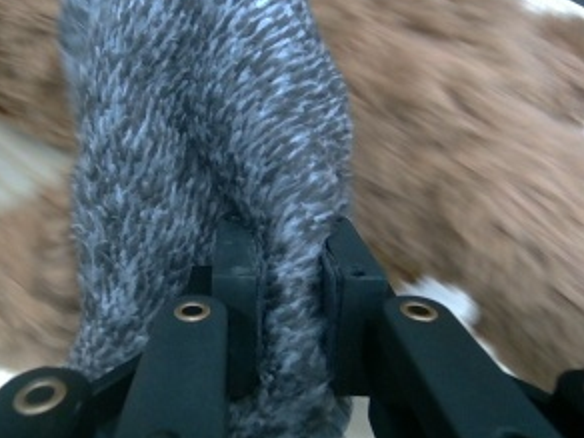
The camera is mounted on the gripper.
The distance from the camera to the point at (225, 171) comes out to 8.8 cm.
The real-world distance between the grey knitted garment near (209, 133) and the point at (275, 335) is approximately 4.2 cm.
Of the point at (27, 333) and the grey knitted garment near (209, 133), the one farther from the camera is the point at (27, 333).
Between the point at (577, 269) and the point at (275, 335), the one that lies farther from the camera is the point at (577, 269).
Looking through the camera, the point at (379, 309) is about 7.6 cm away.
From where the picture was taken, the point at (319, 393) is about 8.0 cm away.
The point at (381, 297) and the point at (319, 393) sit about 2.1 cm from each other.
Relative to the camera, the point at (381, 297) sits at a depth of 7.7 cm.
